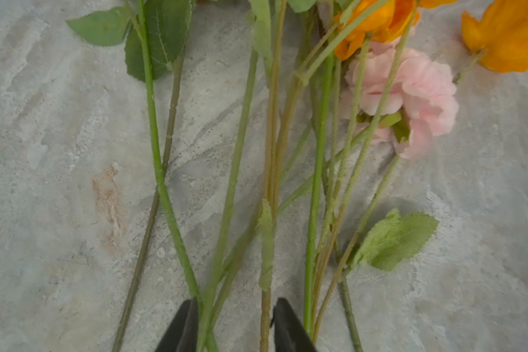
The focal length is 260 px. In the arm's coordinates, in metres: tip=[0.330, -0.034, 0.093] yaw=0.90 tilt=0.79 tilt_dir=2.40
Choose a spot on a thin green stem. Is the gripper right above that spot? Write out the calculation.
Thin green stem: pixel (209, 300)
Going straight down, the gripper lands at: (224, 290)
Gap right in the picture ≈ -0.009 m
Gap up in the picture ≈ -0.006 m
Picture right, in the arm's axes = (cos(yaw), sin(yaw)) = (cos(0.90), sin(0.90)) = (0.622, 0.783)
Picture up, in the arm's axes = (-sin(yaw), cos(yaw)) = (-0.783, 0.622)
Move = gap right × picture right + gap up × picture up = -0.009 × (0.622, 0.783) + (-0.006) × (-0.783, 0.622) = (-0.001, -0.011) m
Goal = tip + move = (0.330, -0.034) + (-0.001, -0.011) = (0.329, -0.045) m
Distance to move = √((-0.001)² + (-0.011)²) = 0.011 m
Lined up (within 0.02 m)? 0.011 < 0.02, so yes
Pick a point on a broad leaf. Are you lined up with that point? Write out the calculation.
Broad leaf: pixel (100, 28)
Going straight down, the gripper lands at: (224, 290)
Gap right in the picture ≈ -0.101 m
Gap up in the picture ≈ 0.185 m
Picture right, in the arm's axes = (cos(yaw), sin(yaw)) = (cos(0.90), sin(0.90)) = (0.622, 0.783)
Picture up, in the arm's axes = (-sin(yaw), cos(yaw)) = (-0.783, 0.622)
Move = gap right × picture right + gap up × picture up = -0.101 × (0.622, 0.783) + 0.185 × (-0.783, 0.622) = (-0.208, 0.036) m
Goal = tip + move = (0.330, -0.034) + (-0.208, 0.036) = (0.122, 0.002) m
Distance to move = √((-0.208)² + 0.036²) = 0.211 m
Lined up (within 0.02 m)? 0.211 ≥ 0.02, so no
